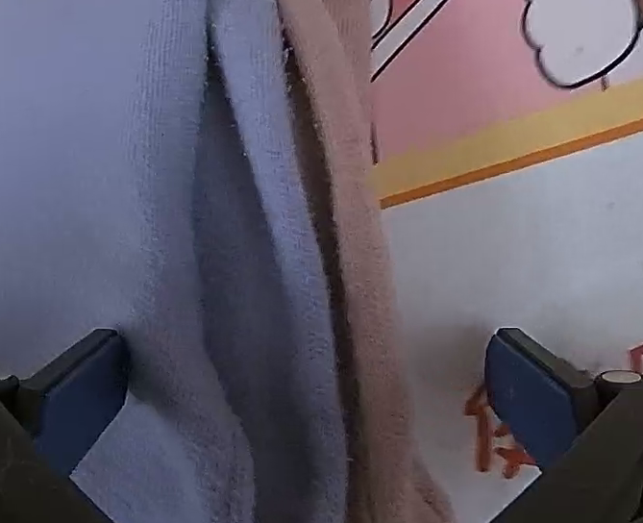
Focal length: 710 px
Camera-to-spot at (158, 79) range?
Answer:
Maybe 15.8 cm.
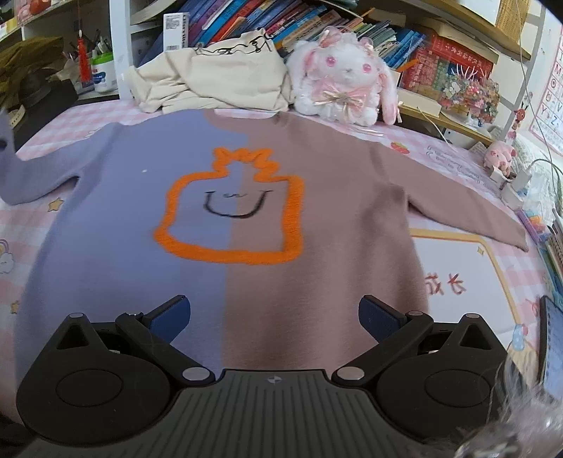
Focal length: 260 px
Camera-to-spot at (323, 107) range?
Answer:
Maybe 42.0 cm.
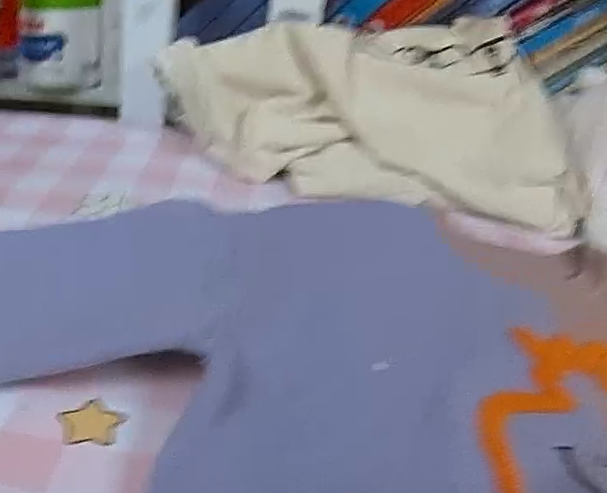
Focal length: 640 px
Camera-to-spot at (290, 91) range?
Answer:
Maybe 48.5 cm.
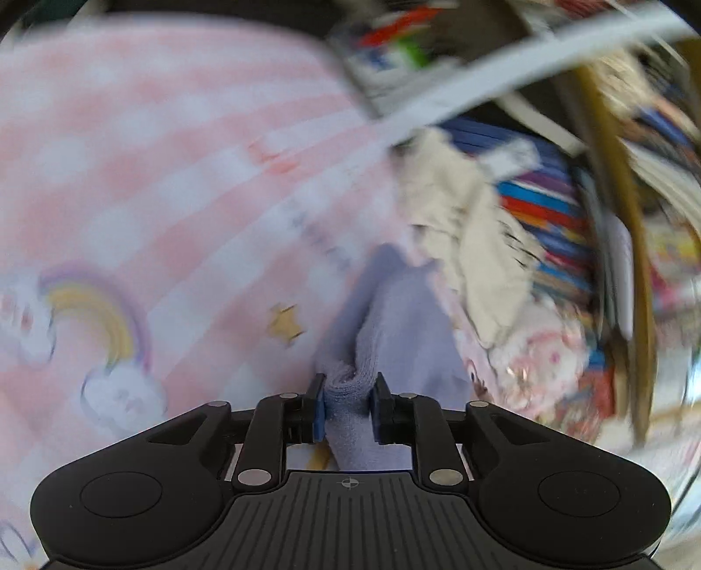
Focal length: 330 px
Camera-to-spot at (372, 254) range?
Answer:
Maybe 29.3 cm.
